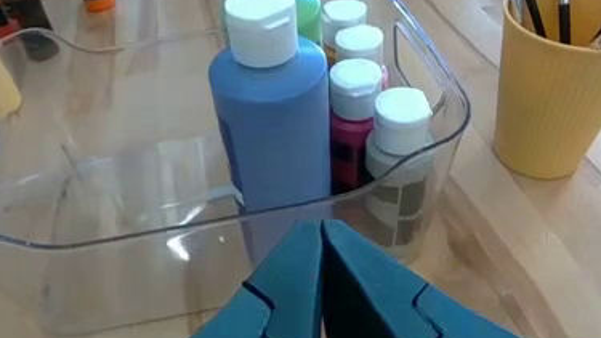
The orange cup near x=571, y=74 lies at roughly 27.7 cm from the camera.
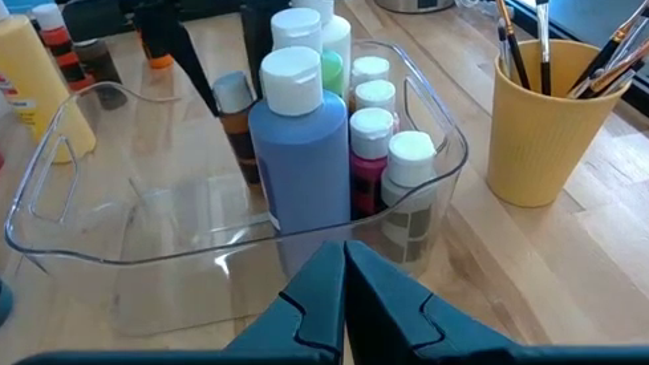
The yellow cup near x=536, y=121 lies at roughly 28.4 cm from the camera.
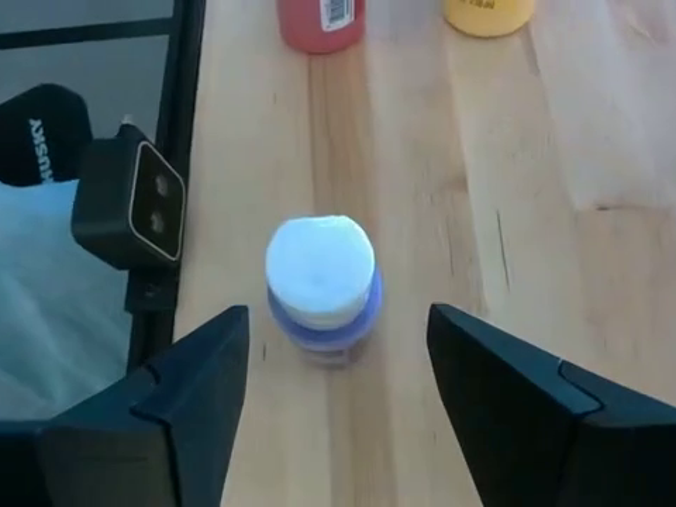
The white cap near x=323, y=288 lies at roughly 10.9 cm from the camera.
